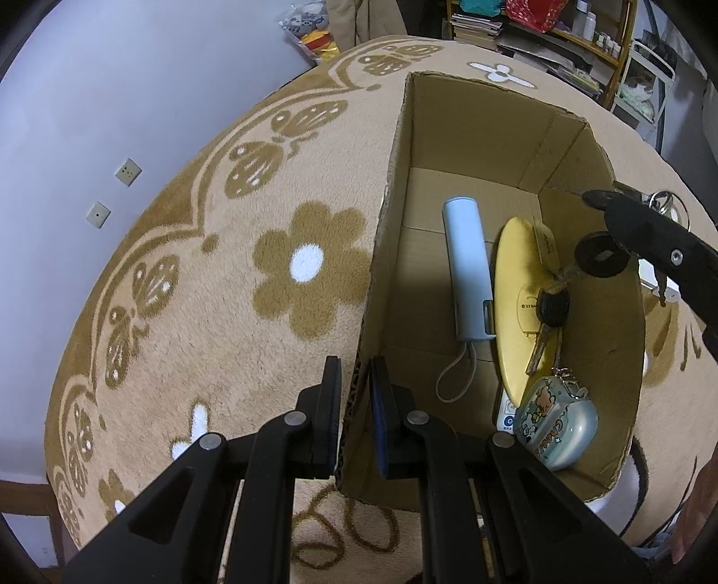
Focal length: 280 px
Need to know the nearer one: the point at (376, 164) or the point at (425, 318).
Answer:
The point at (425, 318)
Which one's nearer, the point at (429, 112) or the point at (155, 99)?
Answer:
The point at (429, 112)
What distance is there between the point at (429, 112) and the point at (155, 99)?
Answer:
104.8cm
Determine the distance from the point at (413, 302) to the point at (425, 318).
Answer:
1.5cm
